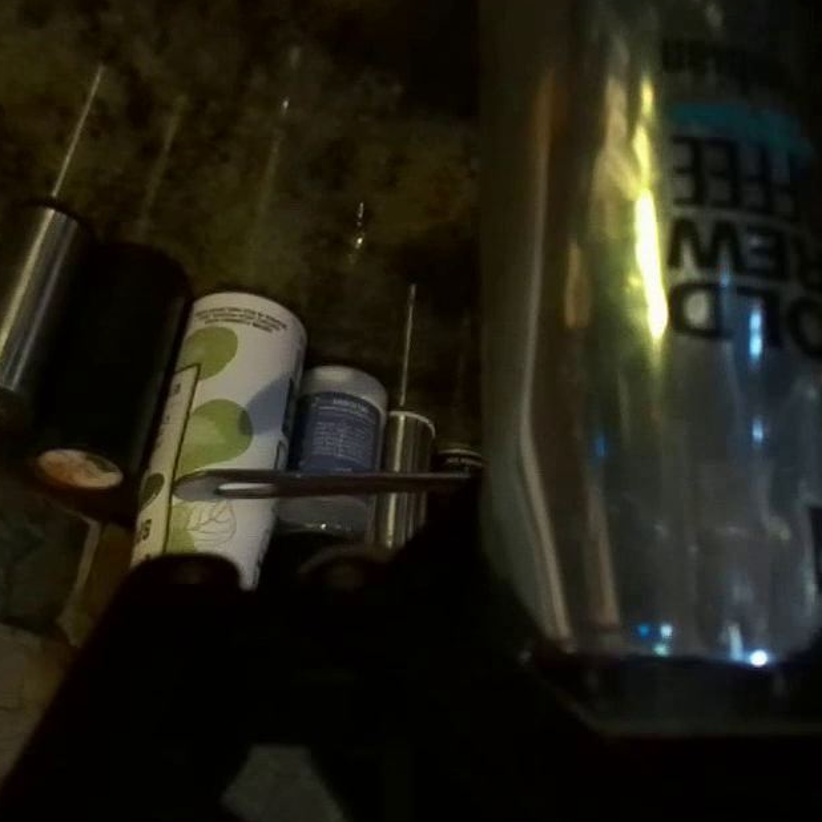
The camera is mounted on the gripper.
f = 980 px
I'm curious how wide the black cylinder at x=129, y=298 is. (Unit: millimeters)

41 mm.

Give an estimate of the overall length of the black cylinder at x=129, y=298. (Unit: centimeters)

9.8 cm.

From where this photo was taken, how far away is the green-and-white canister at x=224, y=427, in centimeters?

36.9 cm.

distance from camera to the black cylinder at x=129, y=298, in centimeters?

37.6 cm.

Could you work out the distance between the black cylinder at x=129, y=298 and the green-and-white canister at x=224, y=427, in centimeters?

6.3 cm.

